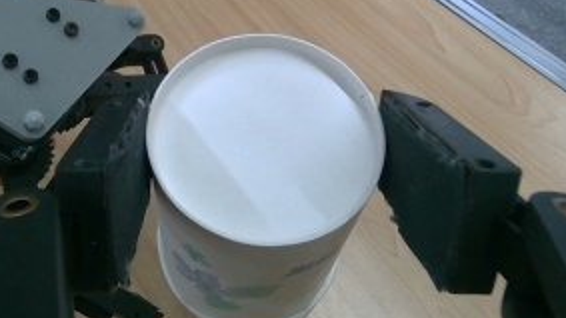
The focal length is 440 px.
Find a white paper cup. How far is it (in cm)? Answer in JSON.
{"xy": [265, 133], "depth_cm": 9.4}
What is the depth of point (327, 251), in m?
0.090
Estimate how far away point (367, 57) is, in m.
0.387
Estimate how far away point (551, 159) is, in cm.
32.5
